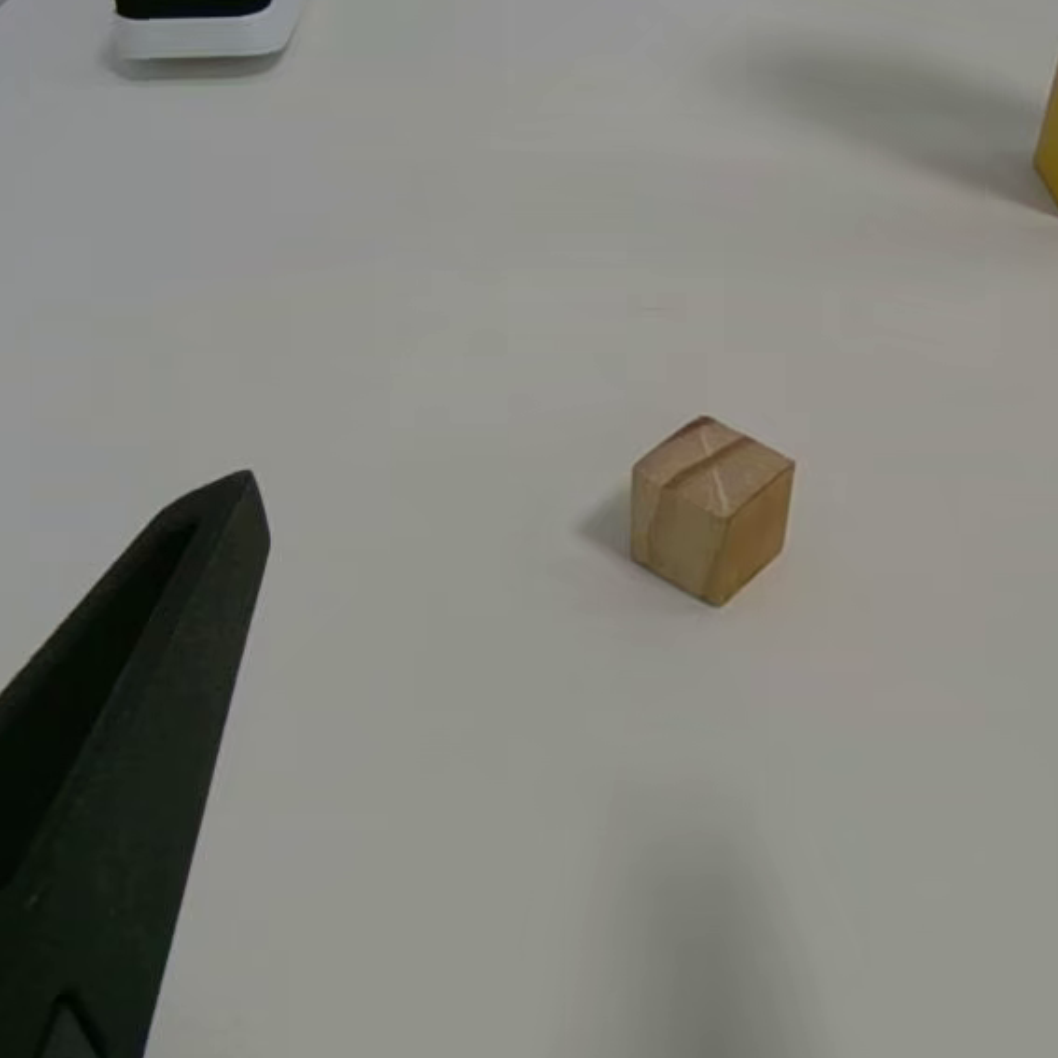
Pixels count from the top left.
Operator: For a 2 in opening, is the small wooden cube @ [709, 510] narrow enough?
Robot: yes
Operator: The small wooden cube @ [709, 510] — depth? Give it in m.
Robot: Its depth is about 0.239 m.
